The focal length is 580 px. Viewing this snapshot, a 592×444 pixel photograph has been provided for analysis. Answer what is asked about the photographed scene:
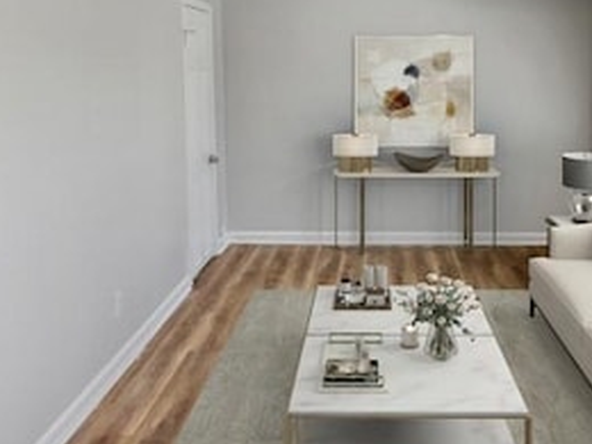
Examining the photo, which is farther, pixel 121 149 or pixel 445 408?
pixel 121 149

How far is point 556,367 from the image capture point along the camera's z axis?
10.5ft

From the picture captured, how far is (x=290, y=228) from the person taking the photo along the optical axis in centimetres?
549

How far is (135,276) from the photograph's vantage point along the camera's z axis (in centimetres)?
359

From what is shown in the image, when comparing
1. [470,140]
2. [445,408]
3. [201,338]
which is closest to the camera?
[445,408]

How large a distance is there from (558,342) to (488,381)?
128cm

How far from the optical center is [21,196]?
243cm

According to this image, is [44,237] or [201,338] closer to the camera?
[44,237]

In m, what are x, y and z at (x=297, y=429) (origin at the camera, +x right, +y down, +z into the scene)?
(0.04, 0.81, 2.59)

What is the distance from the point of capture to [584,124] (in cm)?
487

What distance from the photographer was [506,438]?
2.63 metres

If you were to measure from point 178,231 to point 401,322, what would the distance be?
1882 mm

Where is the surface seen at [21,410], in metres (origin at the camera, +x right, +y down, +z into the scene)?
(-1.03, 0.69, 2.59)

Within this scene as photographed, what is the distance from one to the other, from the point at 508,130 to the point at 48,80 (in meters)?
3.85

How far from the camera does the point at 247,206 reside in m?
5.50

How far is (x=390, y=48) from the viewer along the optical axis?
16.0ft

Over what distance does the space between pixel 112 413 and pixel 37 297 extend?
79 cm

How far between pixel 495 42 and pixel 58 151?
372cm

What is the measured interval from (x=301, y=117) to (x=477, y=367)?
317 cm

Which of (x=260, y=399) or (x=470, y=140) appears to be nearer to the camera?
(x=260, y=399)

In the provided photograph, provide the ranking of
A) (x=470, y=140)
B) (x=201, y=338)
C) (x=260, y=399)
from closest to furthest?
(x=260, y=399) < (x=201, y=338) < (x=470, y=140)

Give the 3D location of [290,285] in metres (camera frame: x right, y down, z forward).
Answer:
(0.00, 0.43, 4.58)

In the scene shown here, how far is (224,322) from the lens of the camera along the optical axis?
401 cm
